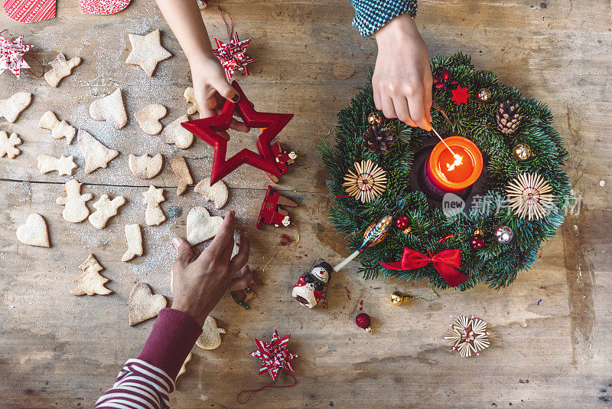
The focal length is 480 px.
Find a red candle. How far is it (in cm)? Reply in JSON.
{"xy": [454, 164], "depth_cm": 62.1}
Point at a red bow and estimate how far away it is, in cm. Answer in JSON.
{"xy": [438, 260], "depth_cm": 64.1}
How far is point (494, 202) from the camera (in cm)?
66.0
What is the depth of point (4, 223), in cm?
74.7
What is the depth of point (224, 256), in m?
0.70
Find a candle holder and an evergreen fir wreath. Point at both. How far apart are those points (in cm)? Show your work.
Candle holder: at (434, 190), depth ≈ 66.5 cm
Evergreen fir wreath: at (423, 214), depth ≈ 65.7 cm
Difference in the image plane ≈ 3.7 cm
Depth difference = 66.5 − 65.7 = 0.8 cm
Straight-line distance = √(difference in the image plane² + depth difference²) = √(3.7² + 0.8²) = 3.8 cm
